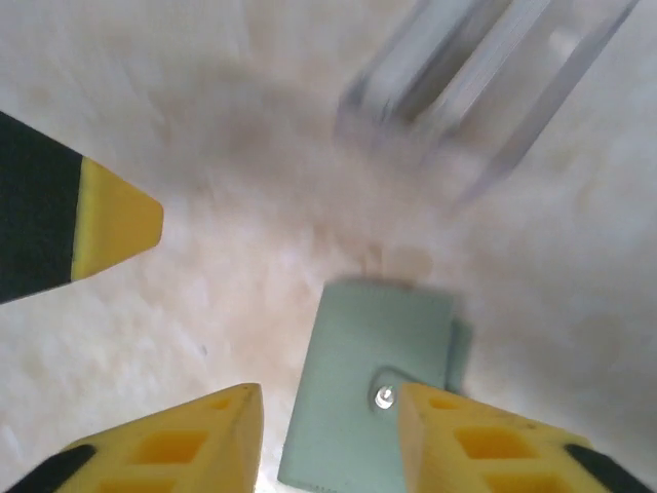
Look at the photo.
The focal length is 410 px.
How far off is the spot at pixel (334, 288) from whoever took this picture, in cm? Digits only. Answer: 23.8
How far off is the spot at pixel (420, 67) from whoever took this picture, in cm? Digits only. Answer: 20.2
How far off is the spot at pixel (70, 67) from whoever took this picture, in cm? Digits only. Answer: 35.8
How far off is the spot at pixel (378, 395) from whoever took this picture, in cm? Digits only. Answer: 21.3
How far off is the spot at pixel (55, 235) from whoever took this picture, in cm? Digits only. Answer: 10.7
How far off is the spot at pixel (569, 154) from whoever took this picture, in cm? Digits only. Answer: 22.6
